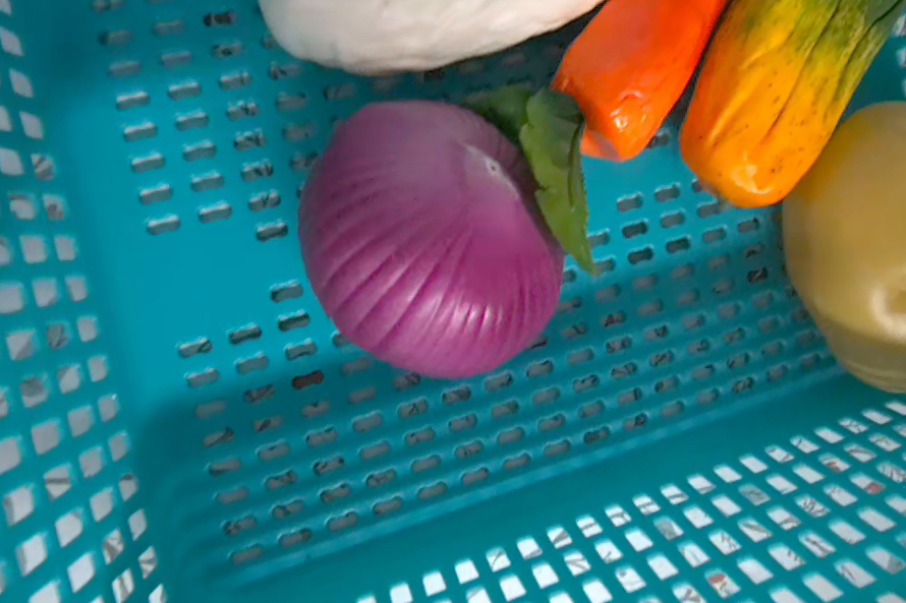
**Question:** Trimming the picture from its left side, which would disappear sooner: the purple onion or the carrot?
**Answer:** the purple onion

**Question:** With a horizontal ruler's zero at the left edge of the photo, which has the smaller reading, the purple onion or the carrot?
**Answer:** the purple onion

